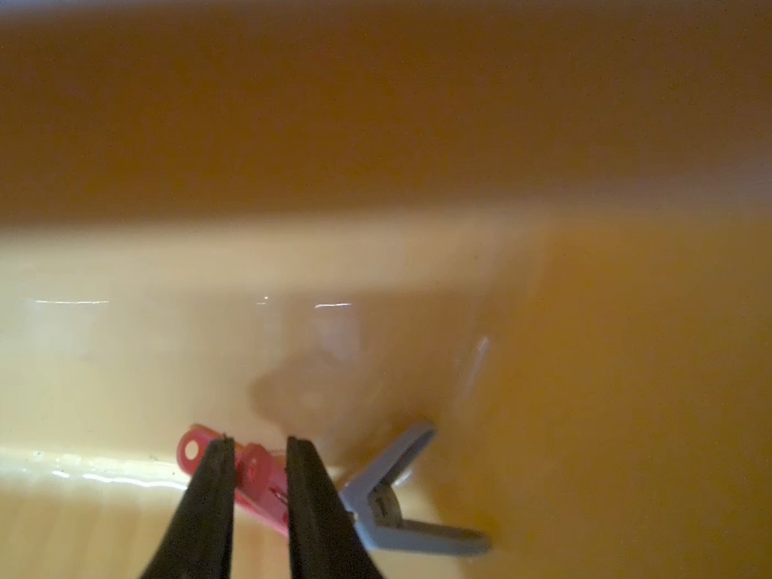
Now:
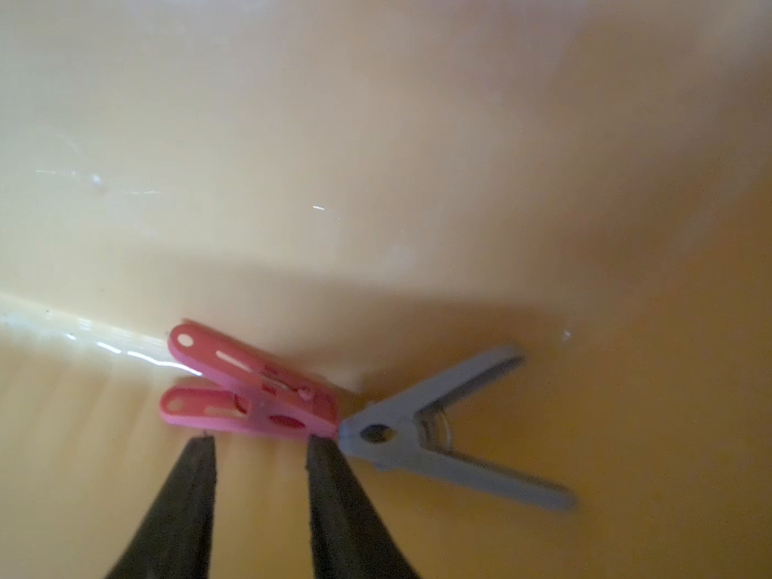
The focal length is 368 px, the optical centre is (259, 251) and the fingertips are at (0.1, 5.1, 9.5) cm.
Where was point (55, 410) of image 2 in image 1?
[51, 552]
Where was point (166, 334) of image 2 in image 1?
[166, 449]
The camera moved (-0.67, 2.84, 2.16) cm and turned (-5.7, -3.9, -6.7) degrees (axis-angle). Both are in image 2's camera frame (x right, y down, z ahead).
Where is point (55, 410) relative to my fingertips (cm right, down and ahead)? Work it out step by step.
In image 1: (51, 552)
Lens distortion: small, but non-square pixels can throw off triangulation
Depth by eye ~ 12.5 cm
Right of the camera ~ -6.9 cm
Down from the camera ~ 5.0 cm
From the fingertips = (right, down, depth) - fingertips = (-6.9, 5.0, 12.5) - (0.1, 5.1, 9.5) = (-7.0, -0.1, 3.0) cm
Is that point where the fingertips would close? no
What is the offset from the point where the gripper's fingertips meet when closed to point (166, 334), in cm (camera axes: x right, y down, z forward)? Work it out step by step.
In image 1: (166, 449)
Lens distortion: small, but non-square pixels can throw off triangulation
Depth by eye ~ 12.9 cm
Right of the camera ~ -3.2 cm
Down from the camera ~ 2.7 cm
From the fingertips = (right, down, depth) - fingertips = (-3.2, 2.7, 12.9) - (0.1, 5.1, 9.5) = (-3.3, -2.4, 3.4) cm
Is that point where the fingertips would close? no
